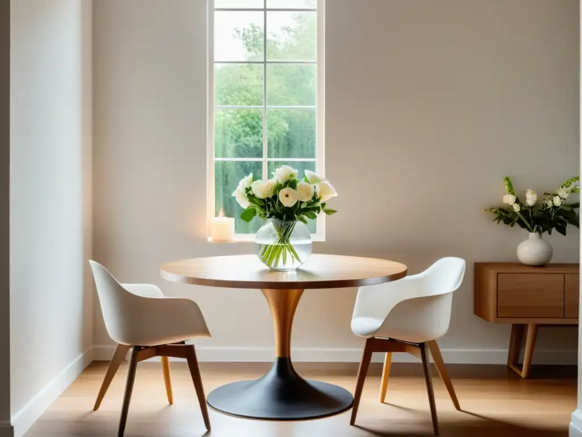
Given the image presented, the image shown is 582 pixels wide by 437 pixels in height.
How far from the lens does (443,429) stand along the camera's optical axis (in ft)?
9.31

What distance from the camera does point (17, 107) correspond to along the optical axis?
8.89 feet

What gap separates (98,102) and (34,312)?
1.52 metres

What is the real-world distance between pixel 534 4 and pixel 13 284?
3312mm

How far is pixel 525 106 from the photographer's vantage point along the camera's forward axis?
395cm

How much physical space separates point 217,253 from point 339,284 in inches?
60.1

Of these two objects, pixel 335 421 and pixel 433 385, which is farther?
pixel 433 385

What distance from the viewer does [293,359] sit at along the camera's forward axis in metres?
3.96

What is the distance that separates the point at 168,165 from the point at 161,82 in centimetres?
51

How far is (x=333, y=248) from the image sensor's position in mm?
3963

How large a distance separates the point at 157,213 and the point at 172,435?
158 cm

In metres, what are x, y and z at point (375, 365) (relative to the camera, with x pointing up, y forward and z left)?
(-0.89, 3.92, -0.51)

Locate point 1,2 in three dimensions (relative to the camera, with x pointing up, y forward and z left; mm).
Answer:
(872, 2605, 1170)

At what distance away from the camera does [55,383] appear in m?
3.22

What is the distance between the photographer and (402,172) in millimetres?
3945

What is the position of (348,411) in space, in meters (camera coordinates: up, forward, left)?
(-0.91, 3.03, -0.27)

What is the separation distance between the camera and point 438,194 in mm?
3947

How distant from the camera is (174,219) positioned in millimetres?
3967

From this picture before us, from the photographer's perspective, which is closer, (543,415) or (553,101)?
(543,415)

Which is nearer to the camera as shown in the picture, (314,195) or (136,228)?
(314,195)

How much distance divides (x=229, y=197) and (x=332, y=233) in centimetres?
69
